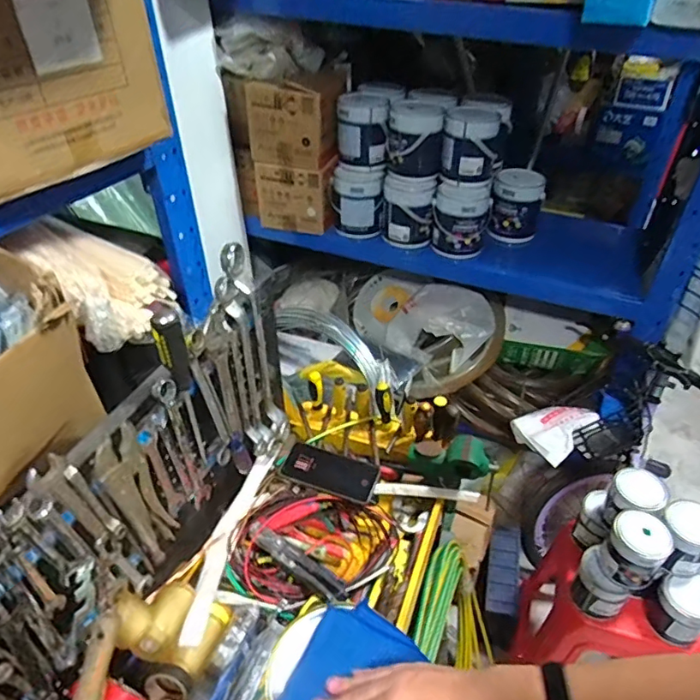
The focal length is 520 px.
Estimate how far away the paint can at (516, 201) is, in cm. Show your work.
Endpoints: (516, 167), (516, 244)
Real size: about 23.7 cm
Apparent size = 244 - 167 = 77 px
Depth = focal length * real size / apparent size = 520 * 23.7 / 77 = 160.1 cm
